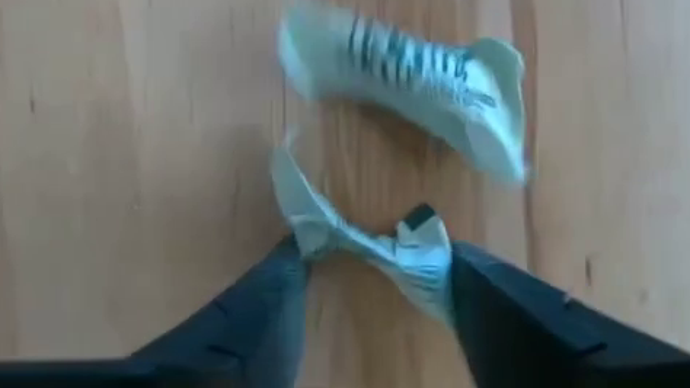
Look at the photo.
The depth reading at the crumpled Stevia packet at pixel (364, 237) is 3.7 inches.
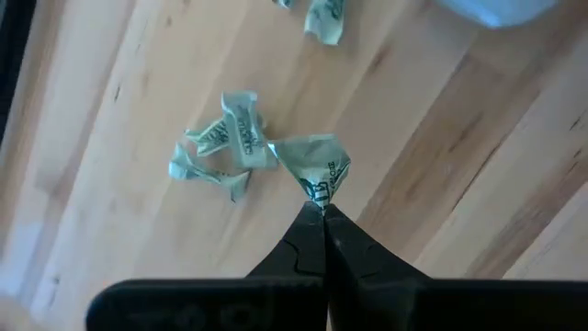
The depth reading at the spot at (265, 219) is 8.4 inches.
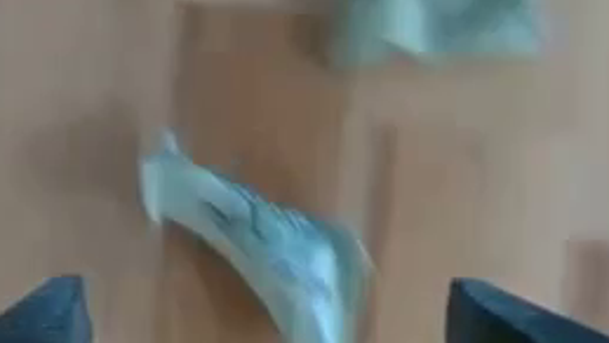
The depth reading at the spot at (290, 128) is 6.4 inches.
